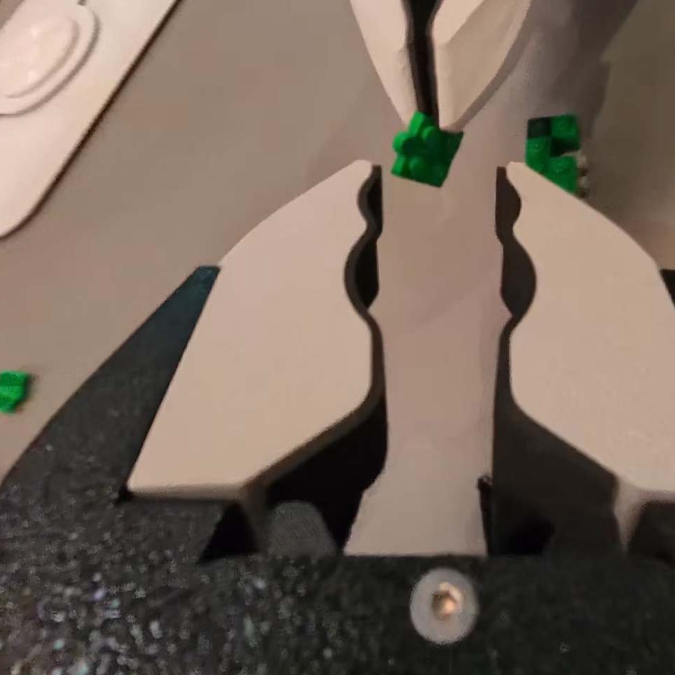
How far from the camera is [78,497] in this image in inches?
2.86

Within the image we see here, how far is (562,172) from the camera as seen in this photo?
0.161 metres

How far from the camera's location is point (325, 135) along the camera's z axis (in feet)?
0.780

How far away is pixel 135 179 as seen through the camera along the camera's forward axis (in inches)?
11.51

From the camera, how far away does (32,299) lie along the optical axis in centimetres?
30.0

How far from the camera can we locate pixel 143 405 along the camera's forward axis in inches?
3.16

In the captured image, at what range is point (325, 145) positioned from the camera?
0.236 meters

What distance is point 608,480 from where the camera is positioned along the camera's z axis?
65 mm

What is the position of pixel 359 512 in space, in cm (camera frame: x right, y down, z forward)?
(0.9, 4.8, 18.7)

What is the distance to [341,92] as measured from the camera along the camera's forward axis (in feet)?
0.788
